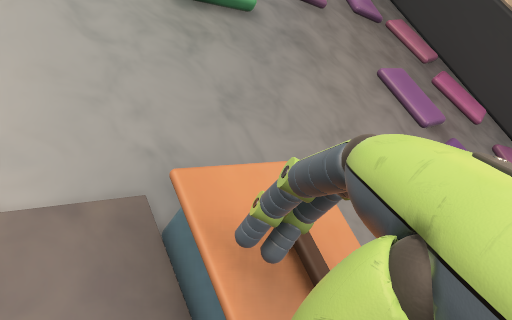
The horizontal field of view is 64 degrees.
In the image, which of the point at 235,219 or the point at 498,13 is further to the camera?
the point at 498,13

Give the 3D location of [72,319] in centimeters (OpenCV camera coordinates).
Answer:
(-10.5, 9.1, 23.7)

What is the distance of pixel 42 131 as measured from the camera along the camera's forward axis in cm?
30.6

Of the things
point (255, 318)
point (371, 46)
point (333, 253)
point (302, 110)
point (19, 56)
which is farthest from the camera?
point (371, 46)

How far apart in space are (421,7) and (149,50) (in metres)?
0.84

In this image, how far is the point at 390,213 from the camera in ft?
0.29

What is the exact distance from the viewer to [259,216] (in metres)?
0.21

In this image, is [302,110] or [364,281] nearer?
[364,281]

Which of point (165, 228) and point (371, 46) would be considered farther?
point (371, 46)

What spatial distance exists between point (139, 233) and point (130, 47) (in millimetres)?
213

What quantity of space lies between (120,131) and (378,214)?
11.39 inches

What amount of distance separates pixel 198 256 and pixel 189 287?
0.086 feet

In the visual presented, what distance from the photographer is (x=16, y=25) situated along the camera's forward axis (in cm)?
35.6

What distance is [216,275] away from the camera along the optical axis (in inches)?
9.01

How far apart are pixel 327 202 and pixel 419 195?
11.8 cm

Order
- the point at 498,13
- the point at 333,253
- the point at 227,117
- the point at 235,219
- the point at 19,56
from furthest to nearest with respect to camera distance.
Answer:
the point at 498,13, the point at 227,117, the point at 19,56, the point at 333,253, the point at 235,219

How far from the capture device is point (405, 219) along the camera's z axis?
8.4 centimetres

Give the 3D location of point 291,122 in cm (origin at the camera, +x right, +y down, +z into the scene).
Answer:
(4.2, -4.4, 49.0)

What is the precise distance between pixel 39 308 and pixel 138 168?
0.422ft

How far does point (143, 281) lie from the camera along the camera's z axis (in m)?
0.27

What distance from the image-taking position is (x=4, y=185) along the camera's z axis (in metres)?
0.27

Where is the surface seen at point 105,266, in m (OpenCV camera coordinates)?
(-0.097, 0.068, 0.265)

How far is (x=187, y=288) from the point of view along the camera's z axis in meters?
0.28
